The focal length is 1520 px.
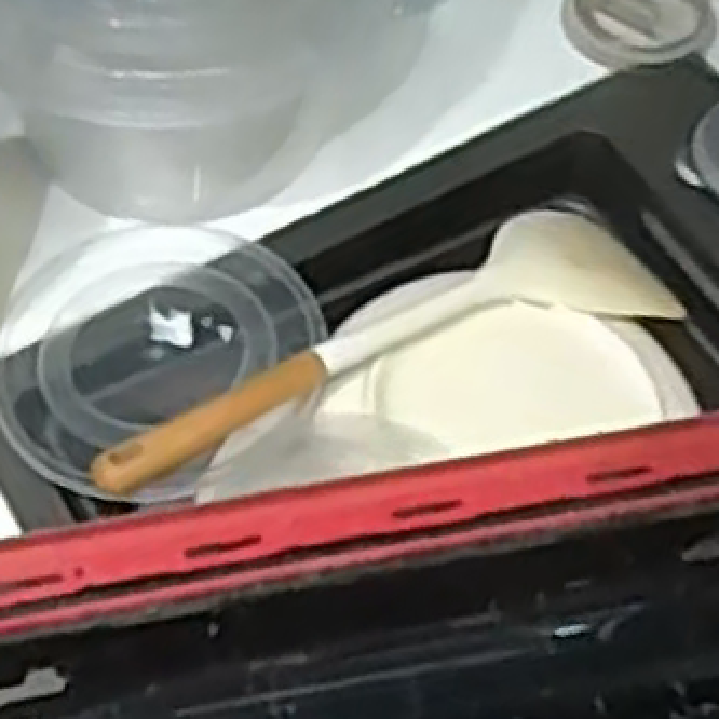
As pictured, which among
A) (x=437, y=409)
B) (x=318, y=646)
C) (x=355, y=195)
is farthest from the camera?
(x=355, y=195)

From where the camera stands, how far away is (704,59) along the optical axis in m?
0.866

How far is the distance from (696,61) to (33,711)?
1.959 feet

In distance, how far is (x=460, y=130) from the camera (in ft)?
2.769

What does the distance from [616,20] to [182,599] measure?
57.2 cm

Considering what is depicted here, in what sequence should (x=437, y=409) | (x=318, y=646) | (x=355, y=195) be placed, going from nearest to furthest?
(x=318, y=646) < (x=437, y=409) < (x=355, y=195)

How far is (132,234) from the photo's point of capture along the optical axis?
0.796 meters

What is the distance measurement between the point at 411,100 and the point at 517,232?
0.354 feet

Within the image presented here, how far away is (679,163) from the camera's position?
0.830 meters

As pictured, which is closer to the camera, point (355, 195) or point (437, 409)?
point (437, 409)

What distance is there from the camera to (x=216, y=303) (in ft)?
2.525

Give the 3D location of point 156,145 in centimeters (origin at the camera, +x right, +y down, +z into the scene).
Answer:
(-10.3, -10.9, 76.7)

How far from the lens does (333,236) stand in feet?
2.650

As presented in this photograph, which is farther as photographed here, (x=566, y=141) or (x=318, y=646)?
(x=566, y=141)

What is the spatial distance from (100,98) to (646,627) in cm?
42.8

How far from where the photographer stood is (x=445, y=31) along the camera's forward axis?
2.896 ft

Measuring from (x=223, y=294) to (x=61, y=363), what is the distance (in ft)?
0.296

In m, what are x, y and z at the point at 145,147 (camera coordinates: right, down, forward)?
(-0.109, -0.108, 0.768)

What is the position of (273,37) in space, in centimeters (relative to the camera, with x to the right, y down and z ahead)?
(-4.2, -15.6, 74.0)

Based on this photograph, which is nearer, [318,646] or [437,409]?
[318,646]

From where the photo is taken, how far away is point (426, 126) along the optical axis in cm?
84.3

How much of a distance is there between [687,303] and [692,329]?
0.014m

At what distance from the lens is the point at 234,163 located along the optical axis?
788 millimetres
